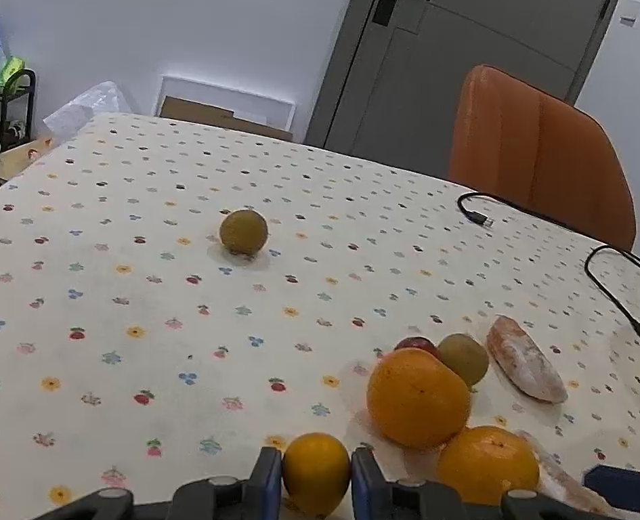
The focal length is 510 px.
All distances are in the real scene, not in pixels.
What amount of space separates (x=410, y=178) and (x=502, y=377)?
0.312m

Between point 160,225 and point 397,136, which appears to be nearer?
point 160,225

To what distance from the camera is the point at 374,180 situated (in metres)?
0.494

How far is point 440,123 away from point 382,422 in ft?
5.498

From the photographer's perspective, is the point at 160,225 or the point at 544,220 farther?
the point at 544,220

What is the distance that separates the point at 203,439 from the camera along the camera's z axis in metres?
0.172

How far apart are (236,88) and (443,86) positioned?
2.304 feet

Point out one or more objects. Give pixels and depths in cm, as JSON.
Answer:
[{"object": "small orange citrus", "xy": [316, 474], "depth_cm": 13.4}]

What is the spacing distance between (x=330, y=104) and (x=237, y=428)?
1606 millimetres

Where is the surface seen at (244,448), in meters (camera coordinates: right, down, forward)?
(-0.028, 0.068, 0.174)

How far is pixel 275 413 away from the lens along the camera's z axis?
0.639 feet

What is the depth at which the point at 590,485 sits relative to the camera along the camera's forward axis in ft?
0.621

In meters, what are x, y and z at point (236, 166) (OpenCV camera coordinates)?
(-0.070, -0.081, 0.422)

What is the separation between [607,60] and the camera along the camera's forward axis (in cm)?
151.0

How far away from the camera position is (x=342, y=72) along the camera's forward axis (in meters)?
1.622

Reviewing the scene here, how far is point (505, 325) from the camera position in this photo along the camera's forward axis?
0.925ft

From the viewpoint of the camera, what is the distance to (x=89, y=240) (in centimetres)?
26.2

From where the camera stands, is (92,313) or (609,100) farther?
(609,100)
